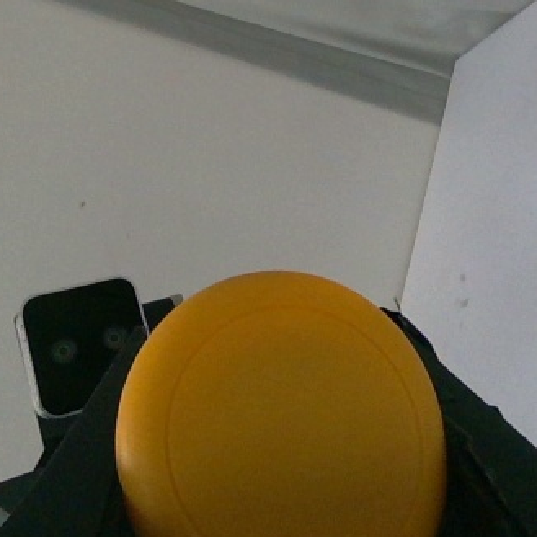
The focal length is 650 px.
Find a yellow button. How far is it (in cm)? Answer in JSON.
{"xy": [281, 426], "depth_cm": 6.8}
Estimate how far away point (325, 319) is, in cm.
7.3
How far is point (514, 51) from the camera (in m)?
0.694
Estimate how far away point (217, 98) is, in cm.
85.0
